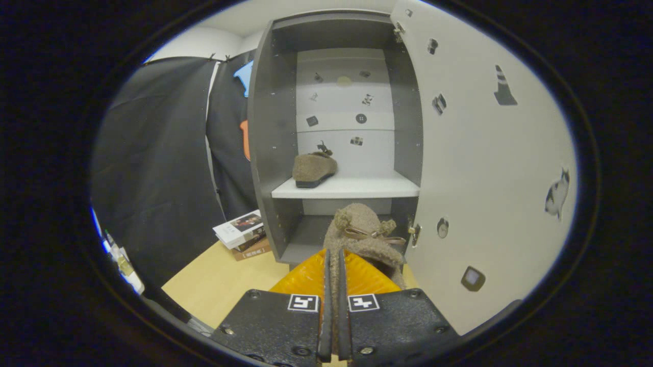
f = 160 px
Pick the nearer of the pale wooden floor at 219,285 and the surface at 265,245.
the pale wooden floor at 219,285
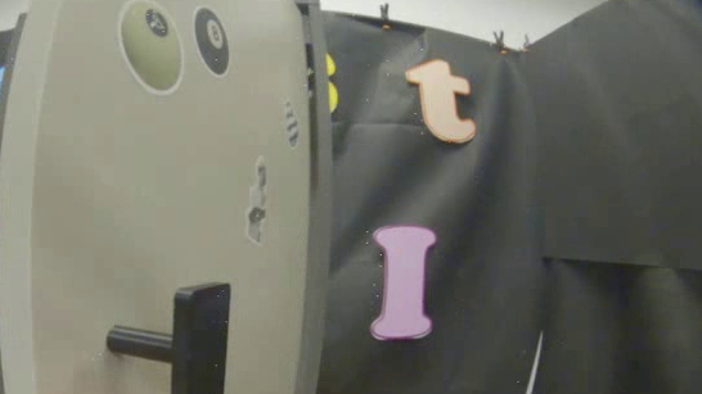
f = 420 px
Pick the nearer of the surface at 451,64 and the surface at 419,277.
the surface at 419,277
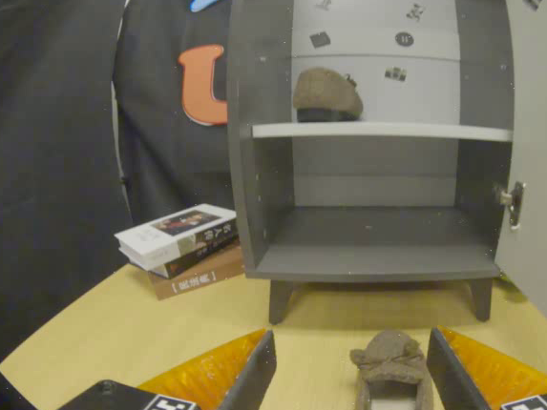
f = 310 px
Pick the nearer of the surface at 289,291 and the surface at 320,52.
the surface at 289,291
